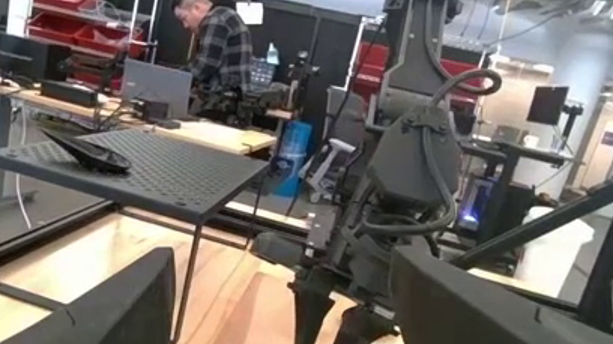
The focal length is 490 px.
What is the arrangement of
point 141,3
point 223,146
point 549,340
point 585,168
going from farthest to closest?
1. point 585,168
2. point 141,3
3. point 223,146
4. point 549,340

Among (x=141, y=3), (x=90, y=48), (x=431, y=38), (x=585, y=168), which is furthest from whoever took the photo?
(x=585, y=168)

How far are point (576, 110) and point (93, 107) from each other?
3.73 m

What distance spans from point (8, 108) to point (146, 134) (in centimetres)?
192.4

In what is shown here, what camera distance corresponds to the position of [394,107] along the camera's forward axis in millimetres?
464

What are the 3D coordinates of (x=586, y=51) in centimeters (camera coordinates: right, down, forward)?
(231.3, -99.9, 441.1)

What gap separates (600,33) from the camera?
4.39 meters

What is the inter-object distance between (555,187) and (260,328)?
3.99 m

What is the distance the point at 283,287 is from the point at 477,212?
374.7 cm

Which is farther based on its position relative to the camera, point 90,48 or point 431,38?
point 90,48

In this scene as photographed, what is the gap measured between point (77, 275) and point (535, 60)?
15.122 feet

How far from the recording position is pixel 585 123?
4388 millimetres

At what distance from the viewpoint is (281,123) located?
11.254ft

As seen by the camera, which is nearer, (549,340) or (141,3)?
(549,340)

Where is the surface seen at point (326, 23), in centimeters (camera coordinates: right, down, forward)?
(15.6, -127.0, 426.3)

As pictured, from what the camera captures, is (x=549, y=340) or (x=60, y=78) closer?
(x=549, y=340)

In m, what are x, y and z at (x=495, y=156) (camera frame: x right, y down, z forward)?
(1.383, -0.107, 3.834)

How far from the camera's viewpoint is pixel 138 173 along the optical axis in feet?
1.55

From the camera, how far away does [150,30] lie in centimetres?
399.5

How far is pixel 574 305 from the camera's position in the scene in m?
0.80

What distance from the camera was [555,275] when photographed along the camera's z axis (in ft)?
10.71

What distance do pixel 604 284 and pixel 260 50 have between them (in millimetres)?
3858

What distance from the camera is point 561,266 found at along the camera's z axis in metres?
3.28
